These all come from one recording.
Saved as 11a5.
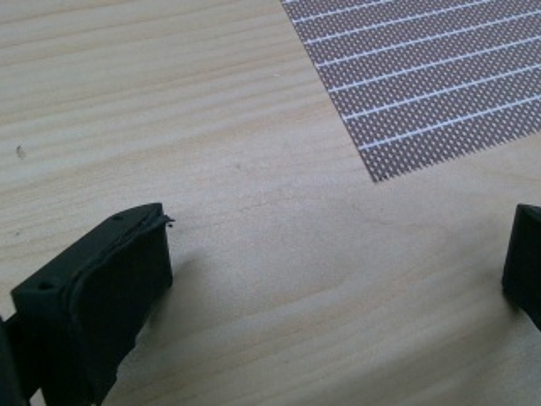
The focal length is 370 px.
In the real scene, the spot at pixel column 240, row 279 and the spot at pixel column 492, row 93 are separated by ten centimetres, point to point.
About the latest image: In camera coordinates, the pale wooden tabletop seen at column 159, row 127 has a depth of twelve centimetres.
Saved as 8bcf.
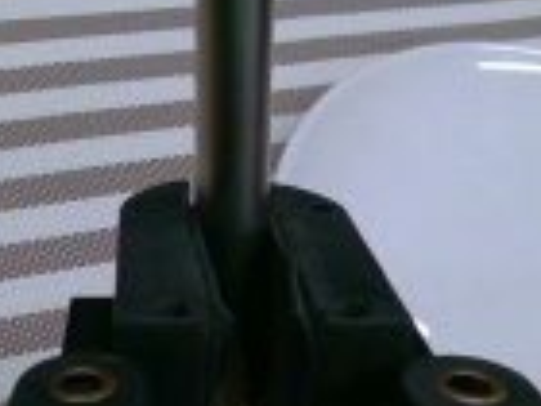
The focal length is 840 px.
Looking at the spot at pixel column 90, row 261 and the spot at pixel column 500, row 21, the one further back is the spot at pixel column 500, row 21.
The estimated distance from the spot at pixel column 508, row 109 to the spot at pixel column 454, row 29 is five centimetres.
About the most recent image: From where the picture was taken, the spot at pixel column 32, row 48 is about twenty-seven centimetres away.
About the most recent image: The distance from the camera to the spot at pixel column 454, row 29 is thirty-four centimetres.
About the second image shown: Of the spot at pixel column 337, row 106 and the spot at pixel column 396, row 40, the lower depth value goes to the spot at pixel column 337, row 106.
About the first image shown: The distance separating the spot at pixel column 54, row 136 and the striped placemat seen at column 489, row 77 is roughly fifteen centimetres.
